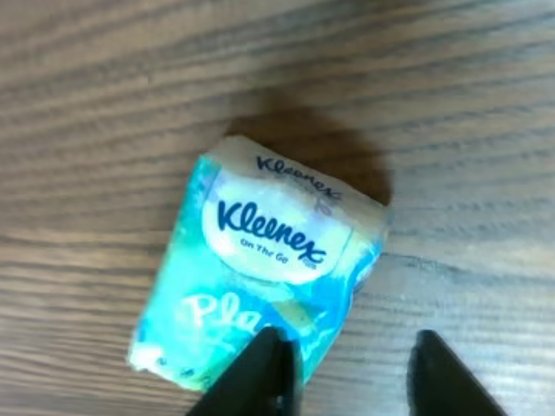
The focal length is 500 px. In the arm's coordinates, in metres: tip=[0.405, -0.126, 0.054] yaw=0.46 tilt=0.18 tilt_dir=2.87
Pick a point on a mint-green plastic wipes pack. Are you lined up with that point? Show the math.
Mint-green plastic wipes pack: pixel (278, 236)
Going straight down, the gripper lands at: (358, 278)
Gap right in the picture ~ -0.018 m
Gap up in the picture ~ 0.012 m
Picture right, in the arm's axes = (cos(yaw), sin(yaw)) = (cos(0.46), sin(0.46)) = (0.896, 0.444)
Picture up, in the arm's axes = (-sin(yaw), cos(yaw)) = (-0.444, 0.896)
Move = gap right * picture right + gap up * picture up = -0.018 * (0.896, 0.444) + 0.012 * (-0.444, 0.896) = (-0.021, 0.003) m
New position = tip + move = (0.405, -0.126) + (-0.021, 0.003) = (0.384, -0.123) m
Distance to move = sqrt((-0.021)**2 + 0.003**2) = 0.021 m
Lined up (within 0.02 m)? 0.021 >= 0.02, so no
